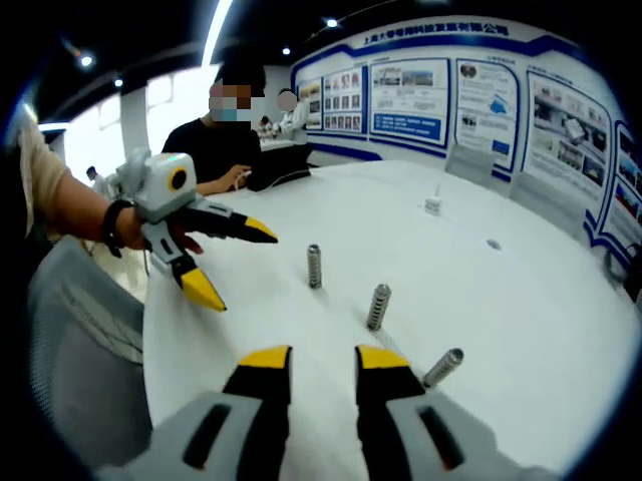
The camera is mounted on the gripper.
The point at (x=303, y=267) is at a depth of 29.6 centimetres.
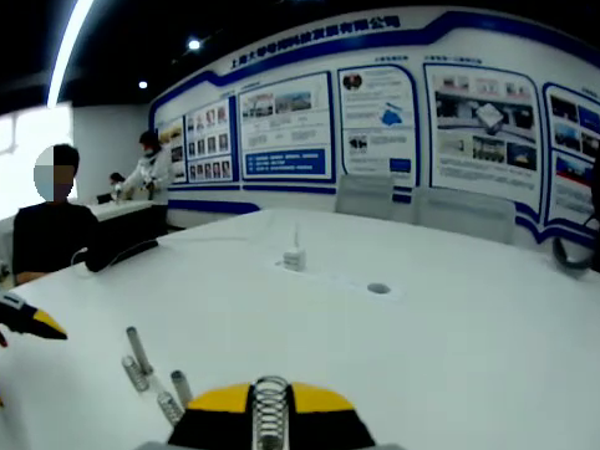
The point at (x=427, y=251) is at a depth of 62.5 centimetres.
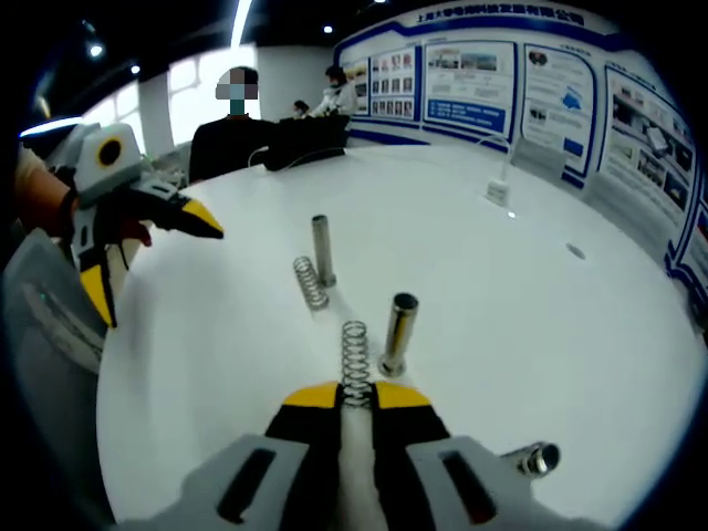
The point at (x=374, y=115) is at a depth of 299.9 centimetres.
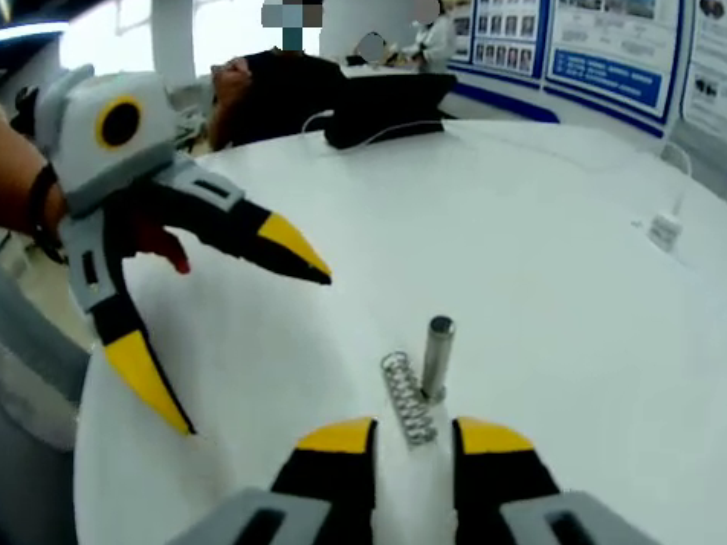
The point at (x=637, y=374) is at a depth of 14.8 centimetres.
